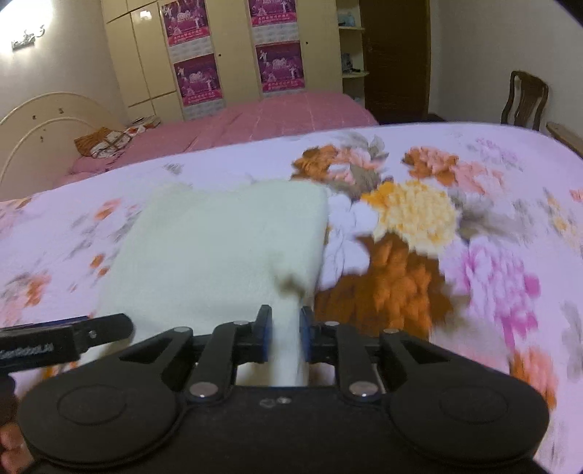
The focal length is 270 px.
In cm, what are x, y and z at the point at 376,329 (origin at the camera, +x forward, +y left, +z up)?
(18.5, -6.7, -5.9)

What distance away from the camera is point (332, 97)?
165.0 centimetres

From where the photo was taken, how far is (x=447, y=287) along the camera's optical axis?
0.198 metres

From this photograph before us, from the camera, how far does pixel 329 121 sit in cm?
124.5

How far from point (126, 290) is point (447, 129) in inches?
22.28

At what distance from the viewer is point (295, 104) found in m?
1.555

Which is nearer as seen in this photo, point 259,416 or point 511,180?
point 259,416

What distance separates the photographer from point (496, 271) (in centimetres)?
19.8

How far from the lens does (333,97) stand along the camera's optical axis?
1.650m

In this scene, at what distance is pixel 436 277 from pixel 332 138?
30.9 cm

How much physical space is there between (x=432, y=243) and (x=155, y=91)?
8.820ft

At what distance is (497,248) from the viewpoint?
215 millimetres

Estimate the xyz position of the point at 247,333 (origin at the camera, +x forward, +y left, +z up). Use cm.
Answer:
(10.1, 1.5, -3.3)

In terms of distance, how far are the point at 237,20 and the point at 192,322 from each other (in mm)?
2497

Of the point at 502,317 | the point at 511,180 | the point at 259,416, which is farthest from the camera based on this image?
the point at 511,180

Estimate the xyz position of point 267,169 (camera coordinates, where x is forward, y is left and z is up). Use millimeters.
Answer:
(379, 26, 115)

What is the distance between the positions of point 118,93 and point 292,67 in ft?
5.444

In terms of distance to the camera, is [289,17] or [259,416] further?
[289,17]

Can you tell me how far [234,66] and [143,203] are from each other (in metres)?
2.233

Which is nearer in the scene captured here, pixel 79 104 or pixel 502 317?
pixel 502 317

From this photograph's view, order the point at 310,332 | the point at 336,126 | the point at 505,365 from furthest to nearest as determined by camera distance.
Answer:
the point at 336,126 > the point at 505,365 > the point at 310,332

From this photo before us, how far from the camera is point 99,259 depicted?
28.6 centimetres

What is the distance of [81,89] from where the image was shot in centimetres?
138.8
